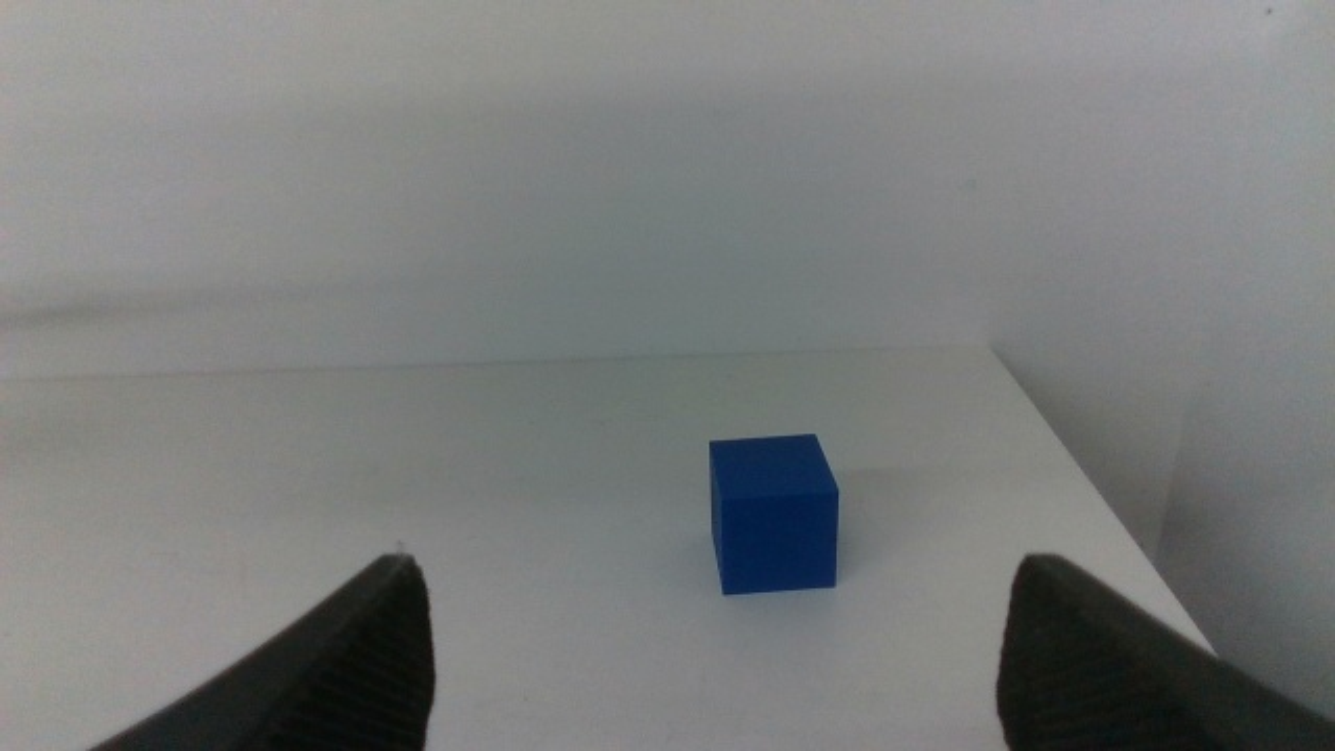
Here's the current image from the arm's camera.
For a 2.8 cm opening, is the blue cube narrow enough? Yes or no? Answer: No.
From the camera, how far is the blue cube? [centimetres] Answer: 39 cm.
